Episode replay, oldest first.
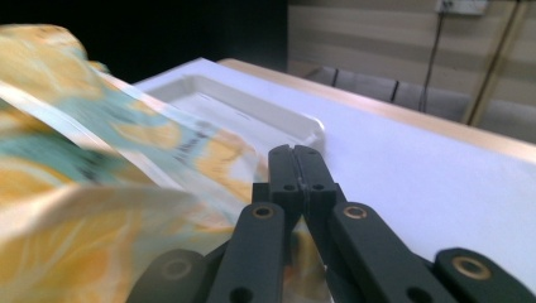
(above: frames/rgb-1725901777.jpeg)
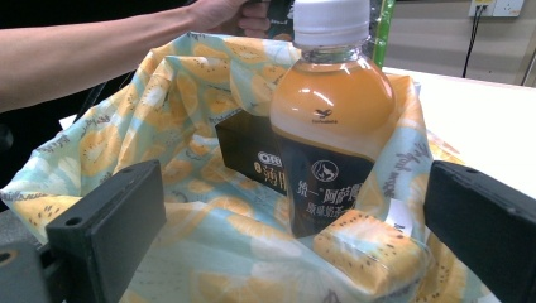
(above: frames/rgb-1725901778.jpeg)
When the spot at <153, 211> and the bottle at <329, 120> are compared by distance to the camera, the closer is the spot at <153, 211>.
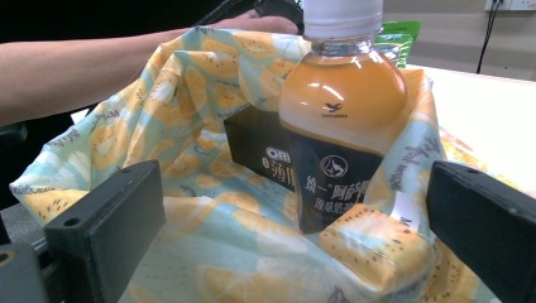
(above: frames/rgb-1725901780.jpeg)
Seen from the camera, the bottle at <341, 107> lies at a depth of 11 centimeters.
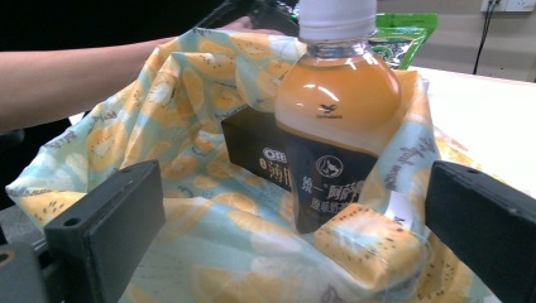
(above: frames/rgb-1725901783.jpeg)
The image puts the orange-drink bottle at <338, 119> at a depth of 11 centimeters.
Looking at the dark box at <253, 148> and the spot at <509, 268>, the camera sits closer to the spot at <509, 268>.
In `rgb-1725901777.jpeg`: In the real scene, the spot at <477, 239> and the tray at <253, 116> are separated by 31 centimeters, point to point.
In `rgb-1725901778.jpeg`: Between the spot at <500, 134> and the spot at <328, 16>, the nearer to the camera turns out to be the spot at <328, 16>.
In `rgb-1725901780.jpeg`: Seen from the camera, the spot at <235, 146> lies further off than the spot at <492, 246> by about 21 centimeters.
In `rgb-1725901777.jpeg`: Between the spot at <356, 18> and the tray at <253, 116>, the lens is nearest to the tray at <253, 116>.
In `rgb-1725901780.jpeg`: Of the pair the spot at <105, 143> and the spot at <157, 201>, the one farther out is the spot at <105, 143>.
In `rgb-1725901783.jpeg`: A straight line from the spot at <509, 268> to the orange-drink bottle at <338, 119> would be 7 centimeters long.
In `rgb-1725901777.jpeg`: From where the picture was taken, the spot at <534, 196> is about 26 centimeters away.
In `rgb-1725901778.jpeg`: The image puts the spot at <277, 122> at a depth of 13 centimeters.
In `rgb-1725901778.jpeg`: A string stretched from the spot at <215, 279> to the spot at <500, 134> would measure 35 centimeters.
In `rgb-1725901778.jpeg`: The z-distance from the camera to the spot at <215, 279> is 9 centimeters.
